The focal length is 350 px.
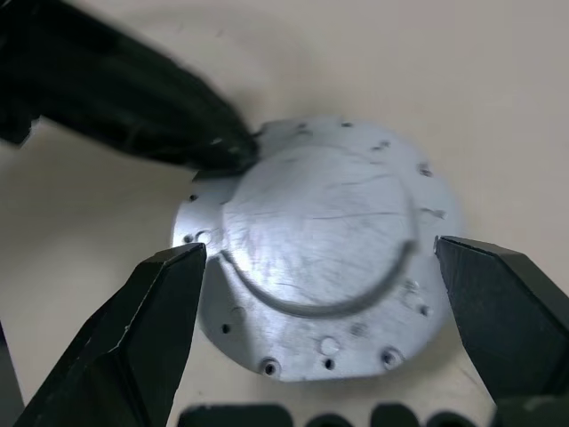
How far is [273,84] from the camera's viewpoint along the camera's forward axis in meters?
0.18

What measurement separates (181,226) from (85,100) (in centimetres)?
4.5

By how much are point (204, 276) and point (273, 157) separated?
44mm

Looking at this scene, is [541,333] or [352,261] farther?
[352,261]

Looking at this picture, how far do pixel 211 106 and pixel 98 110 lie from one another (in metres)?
0.03

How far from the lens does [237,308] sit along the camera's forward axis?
0.310 feet

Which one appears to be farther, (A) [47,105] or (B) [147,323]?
(A) [47,105]

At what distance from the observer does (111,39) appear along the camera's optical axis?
0.09m

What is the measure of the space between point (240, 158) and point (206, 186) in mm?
15

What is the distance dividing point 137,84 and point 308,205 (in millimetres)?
59

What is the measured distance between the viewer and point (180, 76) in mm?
101

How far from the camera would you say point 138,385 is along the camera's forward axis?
0.06 metres

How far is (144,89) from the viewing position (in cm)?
9.7

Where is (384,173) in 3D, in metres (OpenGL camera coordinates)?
(0.032, 0.013, -0.109)

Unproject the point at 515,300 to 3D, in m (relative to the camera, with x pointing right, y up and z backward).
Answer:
(0.046, -0.017, -0.068)

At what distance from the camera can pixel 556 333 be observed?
0.202ft

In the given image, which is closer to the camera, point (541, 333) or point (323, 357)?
point (541, 333)

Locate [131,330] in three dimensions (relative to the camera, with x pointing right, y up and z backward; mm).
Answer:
(-26, -20, -61)

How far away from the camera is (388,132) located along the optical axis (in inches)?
4.72

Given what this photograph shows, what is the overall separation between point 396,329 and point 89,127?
0.10 meters

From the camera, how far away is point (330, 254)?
10.1 centimetres
